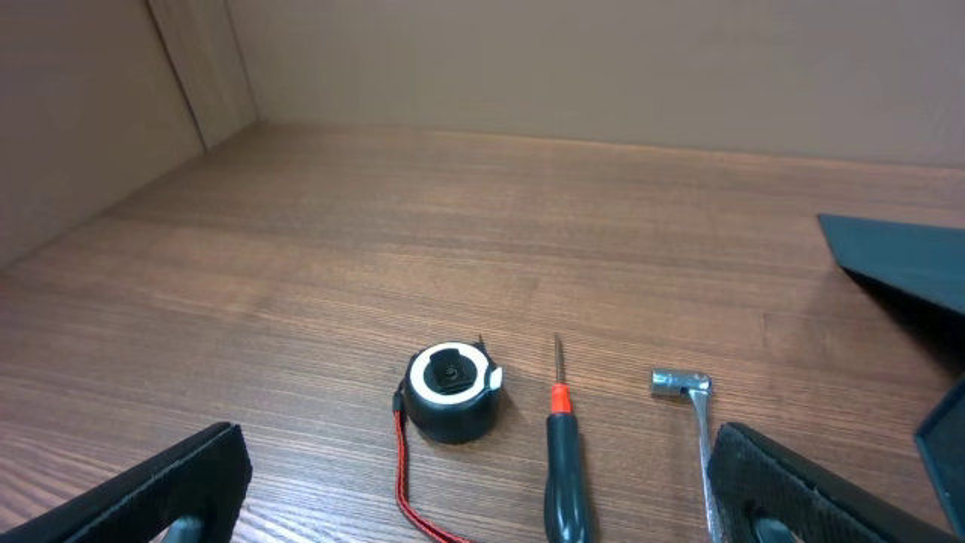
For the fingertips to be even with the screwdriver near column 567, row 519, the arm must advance 7.9 cm.
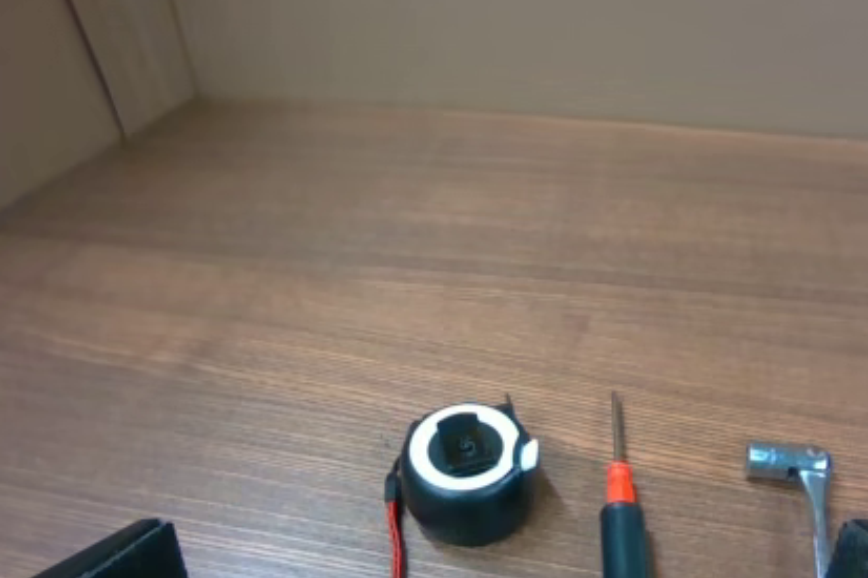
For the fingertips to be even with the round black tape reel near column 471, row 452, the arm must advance 14.7 cm.
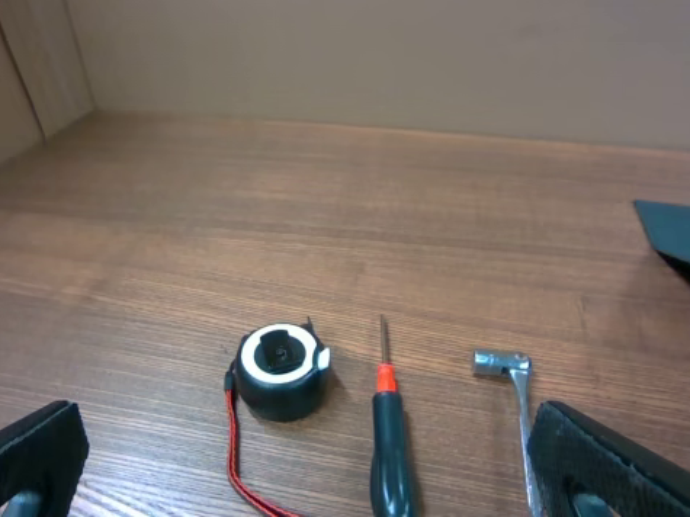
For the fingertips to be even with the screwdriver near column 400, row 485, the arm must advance 8.2 cm.
